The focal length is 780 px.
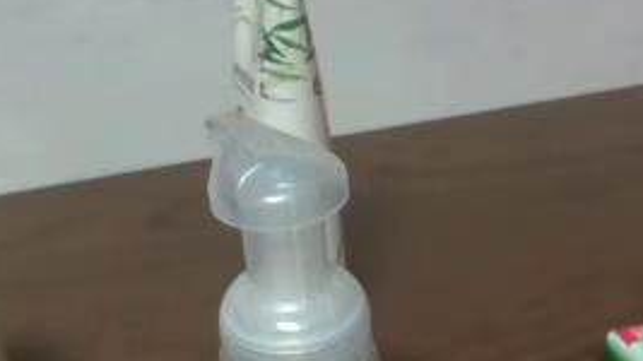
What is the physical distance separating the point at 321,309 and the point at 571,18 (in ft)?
1.63

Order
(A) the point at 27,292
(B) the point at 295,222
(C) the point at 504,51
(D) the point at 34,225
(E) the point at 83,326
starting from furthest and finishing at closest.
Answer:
(C) the point at 504,51 → (D) the point at 34,225 → (A) the point at 27,292 → (E) the point at 83,326 → (B) the point at 295,222

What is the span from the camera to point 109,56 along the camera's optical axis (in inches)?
21.64

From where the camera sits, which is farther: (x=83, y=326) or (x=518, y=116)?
(x=518, y=116)

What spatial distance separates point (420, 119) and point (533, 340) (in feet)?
0.91

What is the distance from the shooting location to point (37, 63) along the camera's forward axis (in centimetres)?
54.0

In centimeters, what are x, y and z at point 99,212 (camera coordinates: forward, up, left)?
(54.9, -2.3, 16.0)

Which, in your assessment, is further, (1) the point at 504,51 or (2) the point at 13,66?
(1) the point at 504,51

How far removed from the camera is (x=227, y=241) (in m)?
0.50

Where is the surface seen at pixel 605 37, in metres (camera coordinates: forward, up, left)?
(0.644, 0.107, -0.213)

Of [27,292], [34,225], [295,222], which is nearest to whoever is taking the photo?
[295,222]

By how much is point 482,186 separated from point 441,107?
0.11 meters

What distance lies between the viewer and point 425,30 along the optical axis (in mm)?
606

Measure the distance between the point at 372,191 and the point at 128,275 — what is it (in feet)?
0.58

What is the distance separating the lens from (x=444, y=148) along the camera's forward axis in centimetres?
60.5

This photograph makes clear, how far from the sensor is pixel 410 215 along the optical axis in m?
0.52

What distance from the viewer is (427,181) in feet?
1.83

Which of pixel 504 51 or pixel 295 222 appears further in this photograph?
pixel 504 51

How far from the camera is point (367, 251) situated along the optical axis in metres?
0.48

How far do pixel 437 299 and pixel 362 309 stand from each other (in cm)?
23.4

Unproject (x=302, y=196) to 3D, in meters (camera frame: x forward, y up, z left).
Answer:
(0.183, -0.004, 0.005)

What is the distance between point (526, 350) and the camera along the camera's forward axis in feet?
1.27

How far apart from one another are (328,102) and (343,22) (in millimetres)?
60
